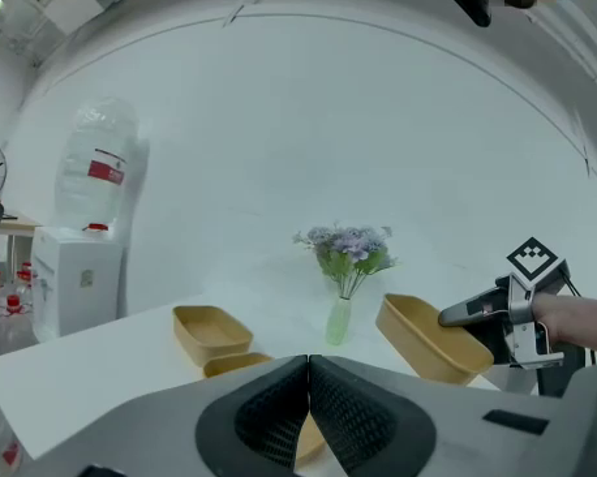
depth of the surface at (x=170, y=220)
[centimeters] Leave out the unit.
68.1

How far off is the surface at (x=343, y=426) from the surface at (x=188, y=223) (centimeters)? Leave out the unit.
75.4

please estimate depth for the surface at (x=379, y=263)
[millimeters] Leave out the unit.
448

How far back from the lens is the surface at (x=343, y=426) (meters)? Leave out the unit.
0.064

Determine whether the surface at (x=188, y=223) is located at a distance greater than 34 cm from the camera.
yes

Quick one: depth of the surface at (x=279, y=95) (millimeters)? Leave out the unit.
698

